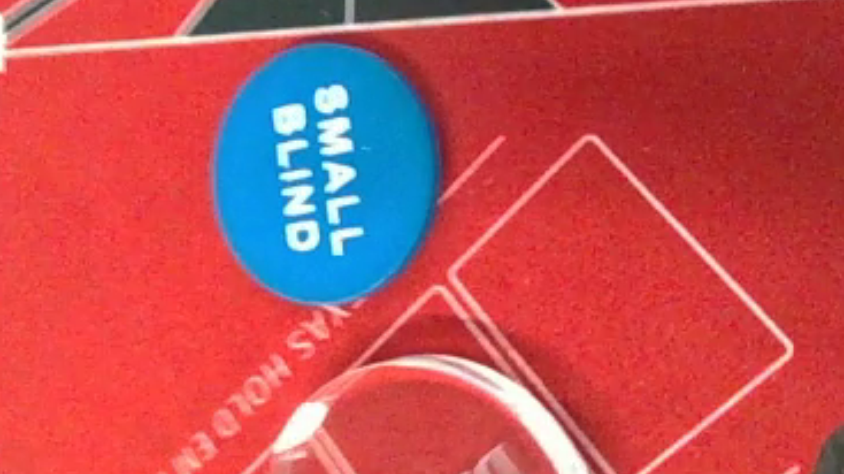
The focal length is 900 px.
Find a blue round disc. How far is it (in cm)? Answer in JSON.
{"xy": [327, 146], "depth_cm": 16.5}
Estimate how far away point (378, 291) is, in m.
0.163
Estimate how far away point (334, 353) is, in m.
0.168
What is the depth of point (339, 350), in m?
0.167
